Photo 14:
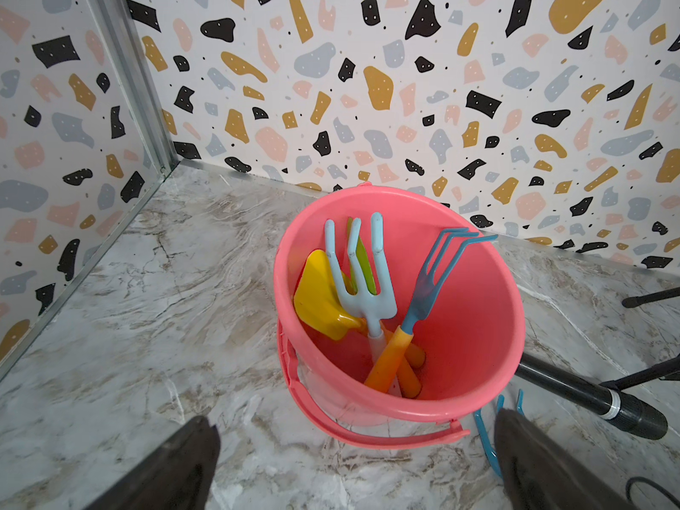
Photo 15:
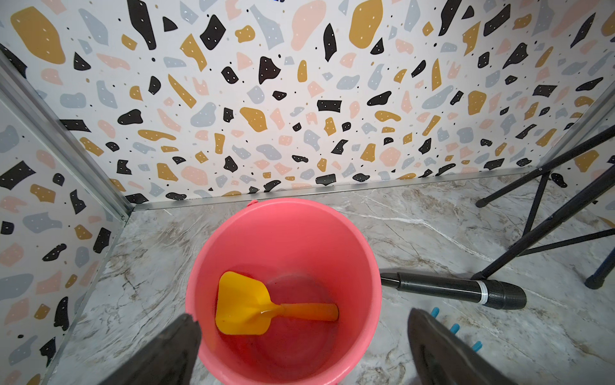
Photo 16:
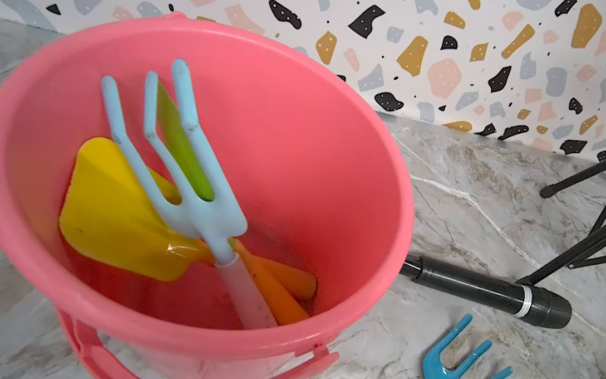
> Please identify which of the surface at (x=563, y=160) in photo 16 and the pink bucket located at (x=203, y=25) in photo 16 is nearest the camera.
The pink bucket located at (x=203, y=25) in photo 16, I think.
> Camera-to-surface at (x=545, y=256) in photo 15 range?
It's roughly 446 mm from the lens.
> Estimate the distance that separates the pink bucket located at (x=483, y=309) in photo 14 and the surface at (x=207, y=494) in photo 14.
roughly 250 mm
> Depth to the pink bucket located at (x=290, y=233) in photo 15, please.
Roughly 342 mm.
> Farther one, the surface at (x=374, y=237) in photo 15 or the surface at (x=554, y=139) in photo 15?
Looks like the surface at (x=554, y=139) in photo 15.
